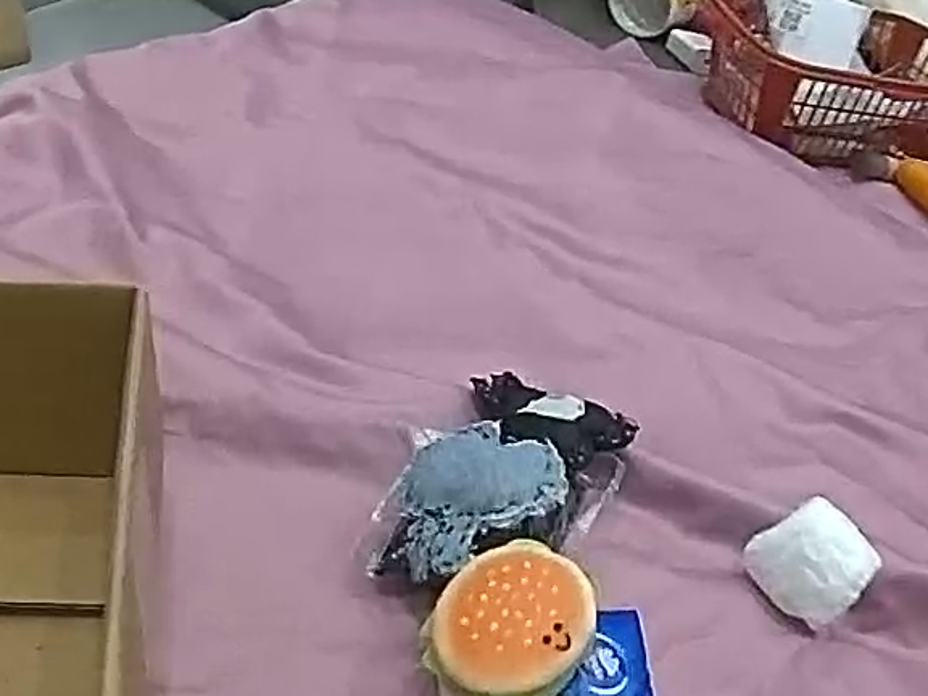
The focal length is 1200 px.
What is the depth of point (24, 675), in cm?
38.2
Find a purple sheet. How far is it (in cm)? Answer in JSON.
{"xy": [469, 229], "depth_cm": 60.8}
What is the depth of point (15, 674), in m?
0.381
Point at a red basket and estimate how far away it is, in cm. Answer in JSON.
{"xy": [835, 91], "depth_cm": 74.1}
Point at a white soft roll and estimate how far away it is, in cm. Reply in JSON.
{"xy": [816, 559], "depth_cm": 44.1}
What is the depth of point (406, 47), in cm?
73.3
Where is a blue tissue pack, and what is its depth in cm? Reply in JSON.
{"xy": [598, 688], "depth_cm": 39.4}
